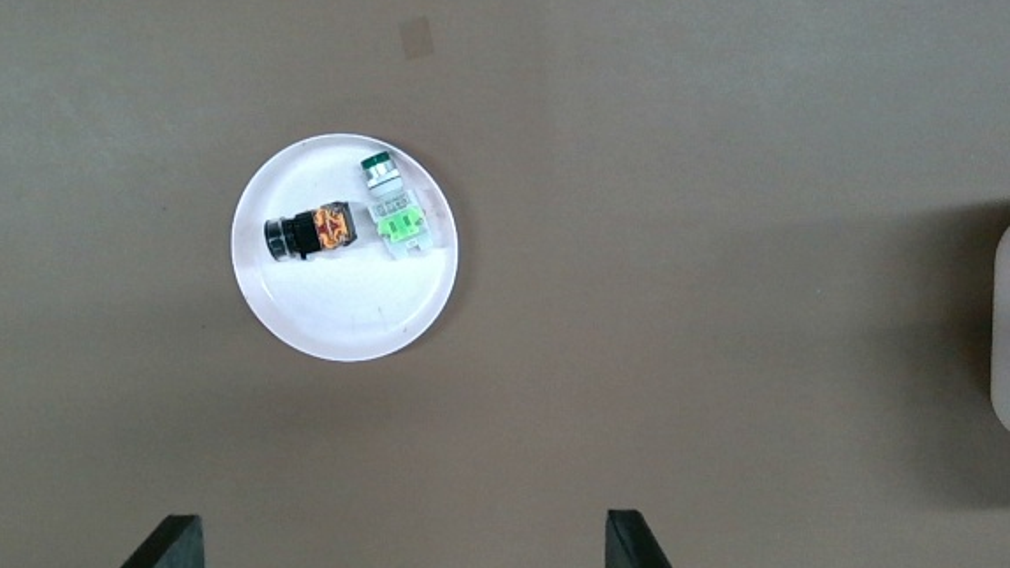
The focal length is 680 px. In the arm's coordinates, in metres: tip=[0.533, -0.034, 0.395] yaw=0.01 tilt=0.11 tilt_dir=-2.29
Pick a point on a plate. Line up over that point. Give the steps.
Plate: at (347, 305)
Going straight down, the gripper lands at: (477, 260)
Error right in the picture ~ -0.108 m
Error up in the picture ~ -0.036 m
Picture right, in the arm's axes = (cos(yaw), sin(yaw)) = (cos(0.01), sin(0.01)) = (1.000, 0.010)
Picture up, in the arm's axes = (-sin(yaw), cos(yaw)) = (-0.010, 1.000)
Move = error right * picture right + error up * picture up = -0.108 * (1.000, 0.010) + (-0.036) * (-0.010, 1.000) = (-0.108, -0.037) m
New position = tip + move = (0.533, -0.034) + (-0.108, -0.037) = (0.425, -0.071) m
Length of the move = sqrt((-0.108)**2 + (-0.037)**2) = 0.114 m
Lined up already (within 0.02 m)? 0.114 >= 0.02, so no
